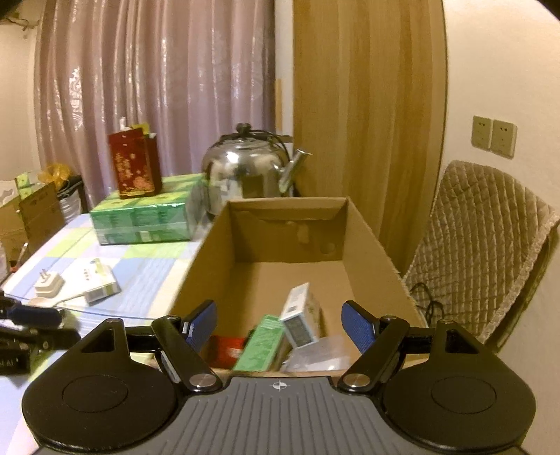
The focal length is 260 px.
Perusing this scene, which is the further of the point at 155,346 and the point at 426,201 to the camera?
the point at 426,201

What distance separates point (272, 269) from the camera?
0.478 metres

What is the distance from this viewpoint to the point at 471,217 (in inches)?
21.22

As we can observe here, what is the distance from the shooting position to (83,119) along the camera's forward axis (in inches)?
48.45

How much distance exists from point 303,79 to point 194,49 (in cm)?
104.6

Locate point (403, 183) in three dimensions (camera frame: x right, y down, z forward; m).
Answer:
(0.399, -0.189, 0.759)

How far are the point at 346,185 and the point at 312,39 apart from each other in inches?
17.44

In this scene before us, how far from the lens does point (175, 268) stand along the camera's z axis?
1.586 ft

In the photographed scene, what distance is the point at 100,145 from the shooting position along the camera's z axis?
51.94 inches

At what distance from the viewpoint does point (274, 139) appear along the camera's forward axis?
57.9 centimetres

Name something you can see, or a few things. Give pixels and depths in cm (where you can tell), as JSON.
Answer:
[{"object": "clear plastic case", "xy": [318, 353]}, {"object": "green box", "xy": [262, 344], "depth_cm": 25.8}, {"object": "quilted chair", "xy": [483, 245], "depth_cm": 49.1}, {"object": "long white medicine box", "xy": [301, 313], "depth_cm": 26.2}, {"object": "cardboard box", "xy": [290, 204], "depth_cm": 43.4}]

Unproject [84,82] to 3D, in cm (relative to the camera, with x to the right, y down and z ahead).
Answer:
(-126.6, -104.5, 110.9)

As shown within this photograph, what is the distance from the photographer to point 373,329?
94mm

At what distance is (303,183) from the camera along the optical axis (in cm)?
74.3

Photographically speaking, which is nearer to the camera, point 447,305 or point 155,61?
point 447,305

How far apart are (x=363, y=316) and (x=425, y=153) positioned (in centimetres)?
80.9

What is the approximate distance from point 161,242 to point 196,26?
1376mm
